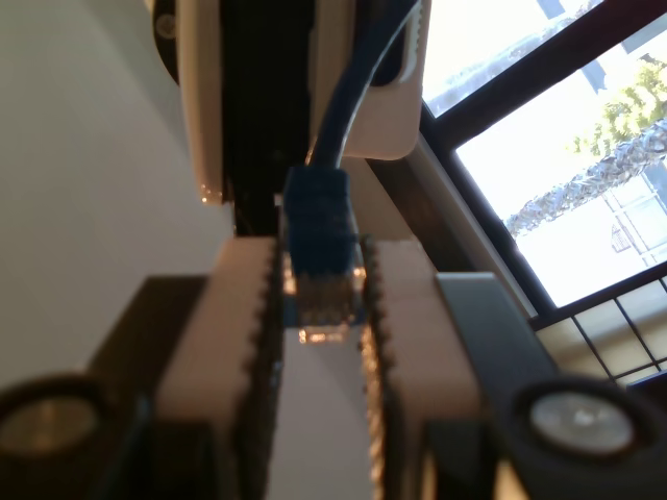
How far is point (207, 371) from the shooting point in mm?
81

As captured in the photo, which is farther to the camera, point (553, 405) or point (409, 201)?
point (409, 201)

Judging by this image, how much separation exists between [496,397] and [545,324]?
2.442 m

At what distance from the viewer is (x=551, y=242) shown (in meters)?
2.318

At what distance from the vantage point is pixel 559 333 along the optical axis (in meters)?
2.368

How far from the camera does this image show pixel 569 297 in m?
2.331

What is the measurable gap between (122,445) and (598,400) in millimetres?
55

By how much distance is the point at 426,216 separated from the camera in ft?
7.544

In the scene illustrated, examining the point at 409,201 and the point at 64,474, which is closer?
the point at 64,474

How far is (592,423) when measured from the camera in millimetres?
71

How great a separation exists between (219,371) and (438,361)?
29 mm

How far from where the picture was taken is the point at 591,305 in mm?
2315

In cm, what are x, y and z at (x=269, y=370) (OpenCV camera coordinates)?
(-0.8, 1.4, 7.8)

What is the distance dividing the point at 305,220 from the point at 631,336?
8.046ft

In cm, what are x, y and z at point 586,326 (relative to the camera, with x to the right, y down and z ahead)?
(93.2, 26.5, 233.7)

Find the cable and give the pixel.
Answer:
(318, 245)

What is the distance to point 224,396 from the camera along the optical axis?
77mm

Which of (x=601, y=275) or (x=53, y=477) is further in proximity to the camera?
(x=601, y=275)
